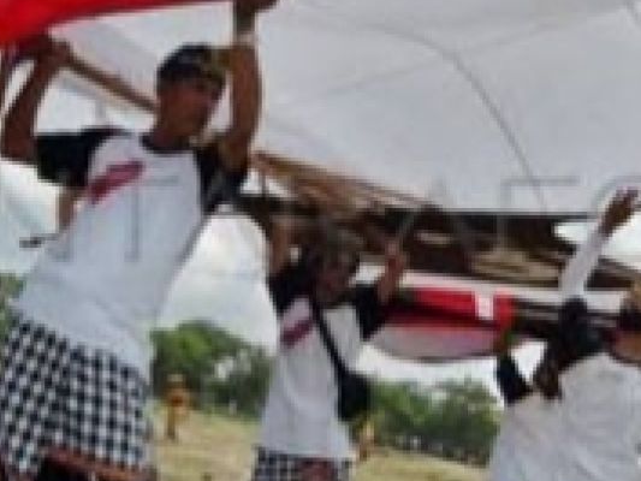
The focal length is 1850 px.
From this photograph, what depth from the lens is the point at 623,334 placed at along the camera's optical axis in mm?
5815

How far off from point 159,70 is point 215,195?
374 millimetres

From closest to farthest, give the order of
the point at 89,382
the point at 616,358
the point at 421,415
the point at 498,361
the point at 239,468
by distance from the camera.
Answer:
the point at 89,382, the point at 616,358, the point at 498,361, the point at 239,468, the point at 421,415

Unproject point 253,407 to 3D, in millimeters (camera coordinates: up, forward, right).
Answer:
(-1202, 13371, -486)

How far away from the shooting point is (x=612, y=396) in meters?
5.69

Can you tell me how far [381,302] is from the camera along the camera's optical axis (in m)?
6.19

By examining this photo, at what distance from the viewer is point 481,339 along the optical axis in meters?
7.30

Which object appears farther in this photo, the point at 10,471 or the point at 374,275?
the point at 374,275

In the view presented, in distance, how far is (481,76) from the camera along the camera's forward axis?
595cm

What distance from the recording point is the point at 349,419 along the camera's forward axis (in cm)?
615

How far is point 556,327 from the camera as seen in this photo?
6.31m

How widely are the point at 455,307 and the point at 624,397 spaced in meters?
1.59

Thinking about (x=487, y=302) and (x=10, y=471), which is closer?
(x=10, y=471)

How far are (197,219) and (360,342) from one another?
160 cm

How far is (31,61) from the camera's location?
5199 millimetres

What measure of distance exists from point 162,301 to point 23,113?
719 millimetres

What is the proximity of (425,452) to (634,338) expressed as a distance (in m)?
12.3

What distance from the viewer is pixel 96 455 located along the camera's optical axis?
14.7ft

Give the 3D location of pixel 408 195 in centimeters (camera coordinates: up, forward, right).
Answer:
(15, 629, 30)

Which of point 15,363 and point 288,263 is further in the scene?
point 288,263

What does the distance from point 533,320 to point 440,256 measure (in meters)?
0.60

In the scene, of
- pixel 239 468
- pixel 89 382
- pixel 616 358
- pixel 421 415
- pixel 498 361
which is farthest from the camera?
pixel 421 415

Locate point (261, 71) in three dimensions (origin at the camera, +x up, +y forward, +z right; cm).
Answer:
(49, 534, -17)
